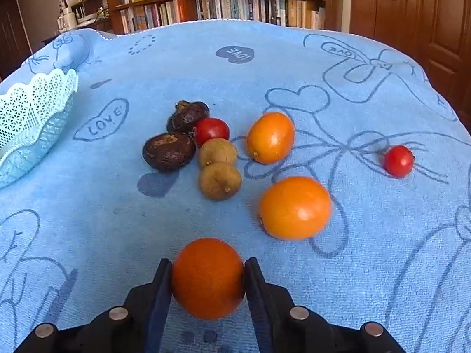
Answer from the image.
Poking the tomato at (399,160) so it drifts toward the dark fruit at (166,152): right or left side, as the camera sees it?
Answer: Right
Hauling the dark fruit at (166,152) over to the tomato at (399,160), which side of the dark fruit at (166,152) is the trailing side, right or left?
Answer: Left
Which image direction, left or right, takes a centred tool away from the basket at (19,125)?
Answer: Right
